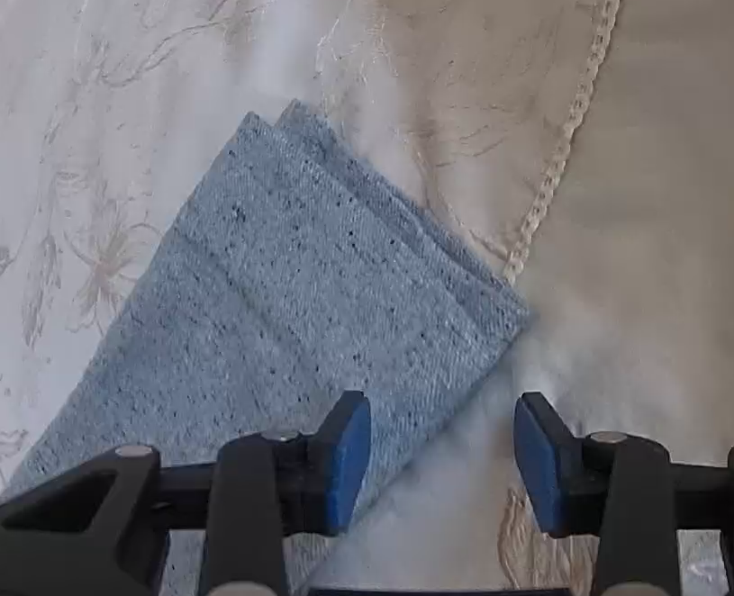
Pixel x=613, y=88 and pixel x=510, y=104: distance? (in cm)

3.1cm.

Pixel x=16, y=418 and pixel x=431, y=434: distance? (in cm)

24.4cm.

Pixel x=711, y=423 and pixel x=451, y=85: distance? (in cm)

11.8cm.

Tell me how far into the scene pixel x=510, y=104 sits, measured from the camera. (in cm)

17.3cm.

